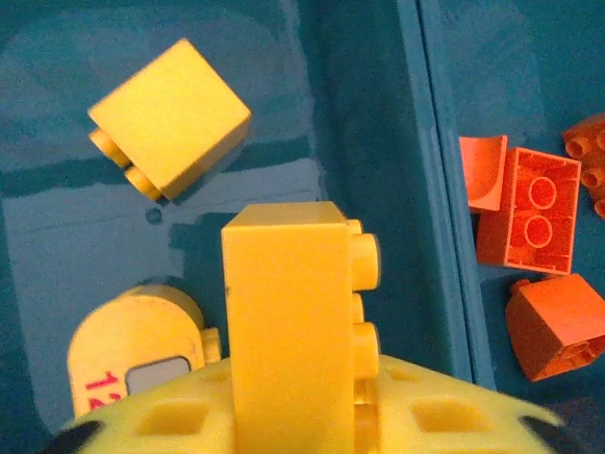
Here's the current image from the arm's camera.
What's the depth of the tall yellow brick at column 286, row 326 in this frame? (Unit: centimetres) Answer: The tall yellow brick at column 286, row 326 sits about 6.5 cm away.
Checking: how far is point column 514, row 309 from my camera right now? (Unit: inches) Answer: It's about 7.0 in away.
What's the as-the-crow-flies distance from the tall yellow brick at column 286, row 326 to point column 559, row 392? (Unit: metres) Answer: Approximately 0.172 m.
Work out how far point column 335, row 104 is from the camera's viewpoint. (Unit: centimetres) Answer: 15.8 cm from the camera.
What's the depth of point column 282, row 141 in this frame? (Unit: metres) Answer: Estimated at 0.164 m.
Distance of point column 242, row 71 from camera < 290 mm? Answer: Yes
